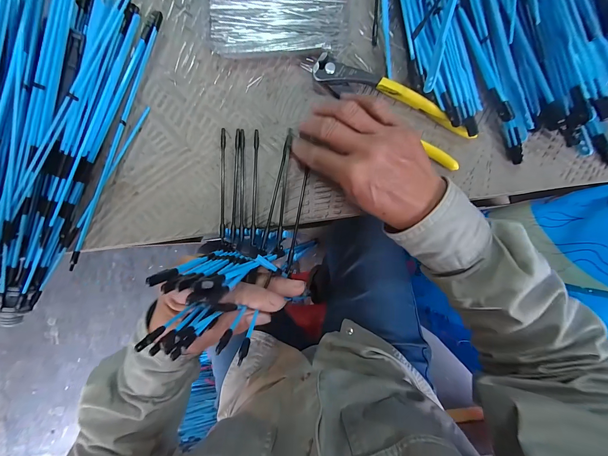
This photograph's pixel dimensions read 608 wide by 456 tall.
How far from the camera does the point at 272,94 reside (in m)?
0.270

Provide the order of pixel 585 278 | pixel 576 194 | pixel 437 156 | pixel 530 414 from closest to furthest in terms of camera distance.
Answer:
pixel 530 414 < pixel 437 156 < pixel 585 278 < pixel 576 194

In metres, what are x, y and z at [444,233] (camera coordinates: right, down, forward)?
(0.113, 0.004, 0.214)

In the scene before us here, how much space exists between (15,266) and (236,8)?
1.007ft

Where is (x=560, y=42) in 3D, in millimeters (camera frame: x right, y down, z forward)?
(224, -162, 232)

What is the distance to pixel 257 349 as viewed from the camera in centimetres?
45.3

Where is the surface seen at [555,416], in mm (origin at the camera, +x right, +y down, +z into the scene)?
(169, 127, 178)

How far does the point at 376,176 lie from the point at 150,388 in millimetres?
252

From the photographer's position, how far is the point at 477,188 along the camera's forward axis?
263mm

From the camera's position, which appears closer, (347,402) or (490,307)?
(490,307)

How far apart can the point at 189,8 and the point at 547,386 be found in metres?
0.468

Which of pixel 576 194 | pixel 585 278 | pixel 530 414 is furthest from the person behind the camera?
pixel 576 194

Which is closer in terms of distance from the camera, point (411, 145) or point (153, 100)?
point (411, 145)

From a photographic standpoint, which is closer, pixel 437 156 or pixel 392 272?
pixel 437 156

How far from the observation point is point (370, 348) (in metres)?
0.391

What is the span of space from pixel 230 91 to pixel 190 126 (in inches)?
2.13

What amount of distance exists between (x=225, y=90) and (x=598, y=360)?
0.393 metres

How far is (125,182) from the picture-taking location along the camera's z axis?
0.266 metres

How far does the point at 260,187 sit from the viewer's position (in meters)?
0.266

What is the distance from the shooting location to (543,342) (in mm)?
212

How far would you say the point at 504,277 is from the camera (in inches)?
8.12

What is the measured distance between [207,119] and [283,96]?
0.081 m

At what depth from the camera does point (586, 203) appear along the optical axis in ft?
1.324
